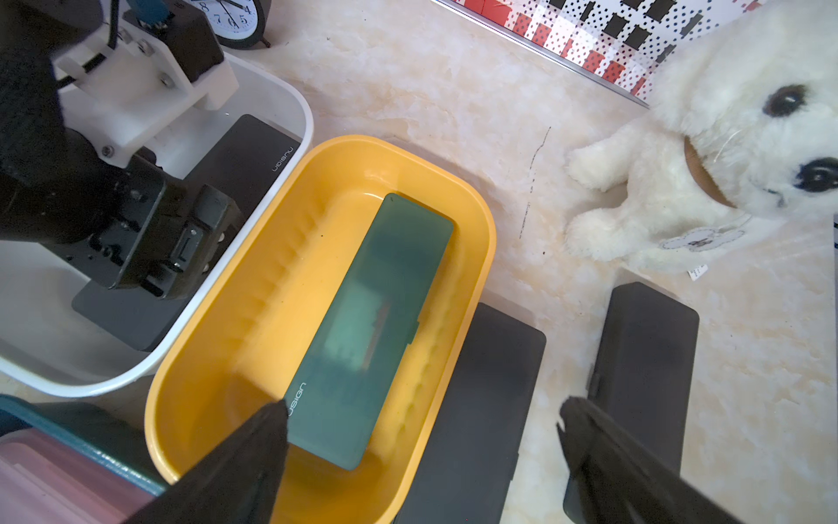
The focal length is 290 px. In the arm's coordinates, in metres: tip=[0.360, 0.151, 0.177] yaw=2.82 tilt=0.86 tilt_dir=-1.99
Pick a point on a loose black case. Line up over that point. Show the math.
Loose black case: pixel (481, 408)
Where the gripper would land: (400, 402)
Offset right in the image ≈ 0.062 m
Offset up in the image ≈ -0.003 m
Image right, in the arm's axes = (cos(yaw), sin(yaw)) = (cos(2.82), sin(2.82)) = (-0.949, 0.316)
Image up, in the arm's axes = (-sin(yaw), cos(yaw)) = (-0.316, -0.949)
Move = offset right × image right + offset up × image up = 0.062 × (-0.949, 0.316) + (-0.003) × (-0.316, -0.949) = (-0.058, 0.022) m
Target = tip + move = (0.360, 0.151) + (-0.058, 0.022) = (0.302, 0.173) m
Length of the move = √((-0.058)² + 0.022²) = 0.062 m
Lined up to begin with (within 0.02 m)? 0.062 ≥ 0.02, so no
